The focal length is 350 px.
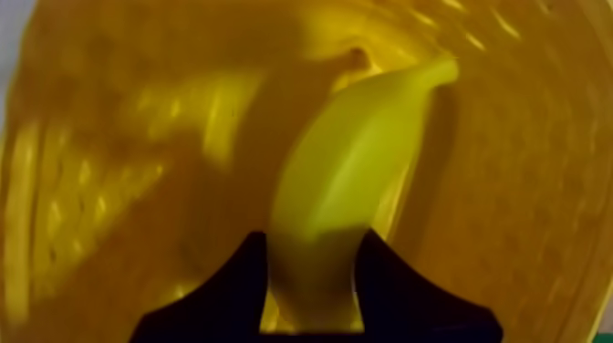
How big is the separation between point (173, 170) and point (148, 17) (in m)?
0.068

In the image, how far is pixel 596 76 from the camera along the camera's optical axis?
96 millimetres

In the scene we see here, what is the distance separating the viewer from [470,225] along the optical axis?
0.531ft

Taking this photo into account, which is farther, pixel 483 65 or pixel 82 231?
pixel 483 65

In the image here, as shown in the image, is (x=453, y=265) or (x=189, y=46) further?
(x=453, y=265)

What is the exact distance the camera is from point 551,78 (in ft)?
0.387

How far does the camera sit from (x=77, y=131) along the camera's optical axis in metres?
0.106

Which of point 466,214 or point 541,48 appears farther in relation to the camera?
point 466,214

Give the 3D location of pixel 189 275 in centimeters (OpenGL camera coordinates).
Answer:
(-5.7, -4.9, -16.0)

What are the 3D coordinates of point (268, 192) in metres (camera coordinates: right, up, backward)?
(-0.018, -0.009, -0.170)

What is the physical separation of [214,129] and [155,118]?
0.099ft

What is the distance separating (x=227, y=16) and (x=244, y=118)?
0.049 meters

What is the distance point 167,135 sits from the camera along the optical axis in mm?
147

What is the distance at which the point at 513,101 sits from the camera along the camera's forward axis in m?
0.141

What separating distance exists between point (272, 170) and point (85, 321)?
0.111m

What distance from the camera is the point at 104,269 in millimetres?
127

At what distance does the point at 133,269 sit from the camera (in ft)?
0.457

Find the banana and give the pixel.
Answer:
(342, 192)
